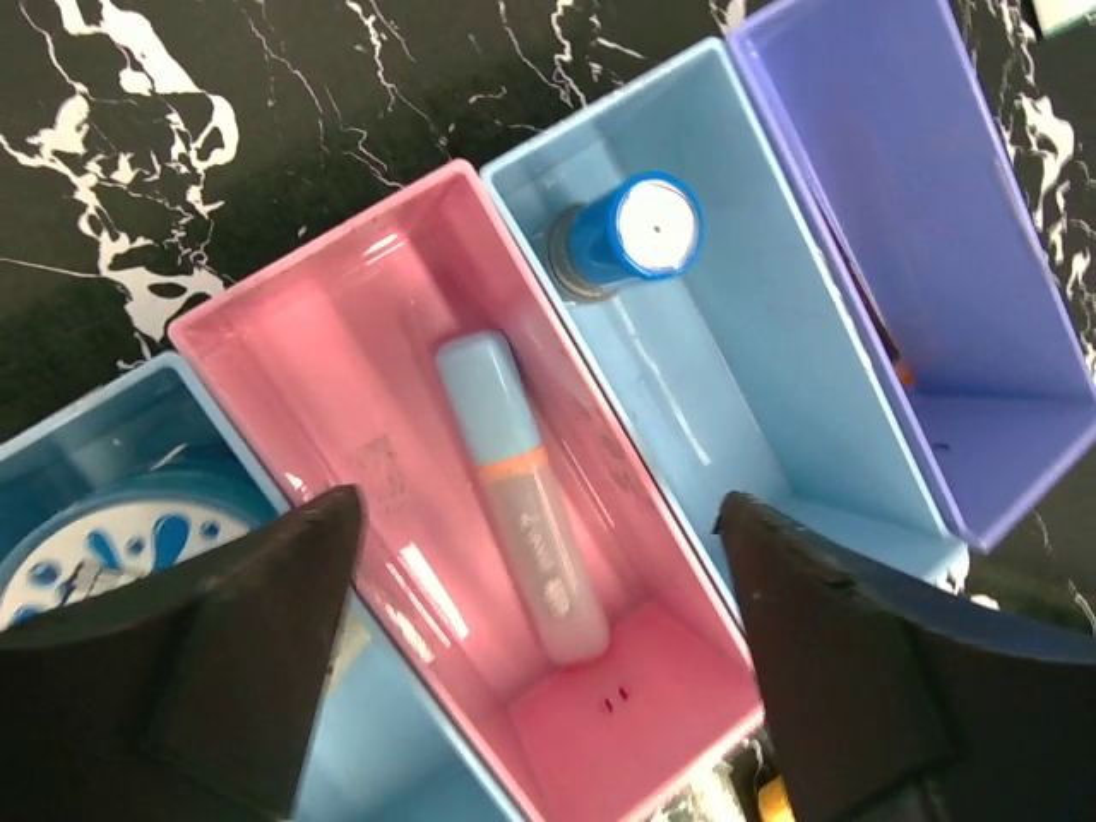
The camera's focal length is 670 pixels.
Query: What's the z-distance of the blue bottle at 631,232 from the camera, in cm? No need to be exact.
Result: I'd estimate 17 centimeters.
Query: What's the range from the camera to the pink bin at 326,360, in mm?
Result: Roughly 209 millimeters from the viewpoint.
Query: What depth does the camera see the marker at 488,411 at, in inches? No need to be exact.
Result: Roughly 8 inches.
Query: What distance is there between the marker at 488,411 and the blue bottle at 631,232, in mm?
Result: Roughly 72 millimeters.
